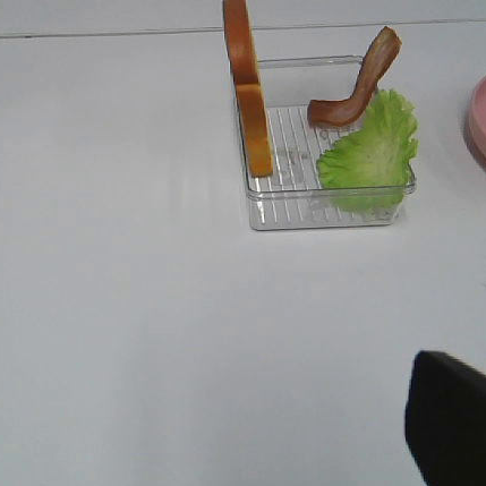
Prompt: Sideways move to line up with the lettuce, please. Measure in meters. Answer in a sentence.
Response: The left/right gap between the gripper fingers and the lettuce measures 0.18 m right.

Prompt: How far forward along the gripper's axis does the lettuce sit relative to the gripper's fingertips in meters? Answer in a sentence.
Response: The lettuce lies ahead of the gripper tips, along the gripper axis, by 0.40 m.

